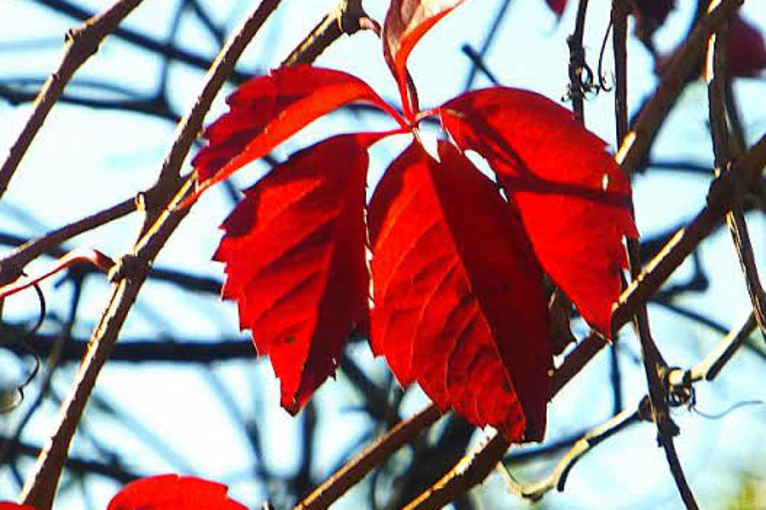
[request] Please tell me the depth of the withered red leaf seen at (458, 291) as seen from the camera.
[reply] 64 centimeters.
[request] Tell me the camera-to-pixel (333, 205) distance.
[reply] 65 centimeters.
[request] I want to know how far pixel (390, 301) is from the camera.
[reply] 65 centimeters.
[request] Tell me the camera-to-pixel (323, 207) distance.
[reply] 65 centimeters.
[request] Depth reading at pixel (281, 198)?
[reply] 65 centimeters.
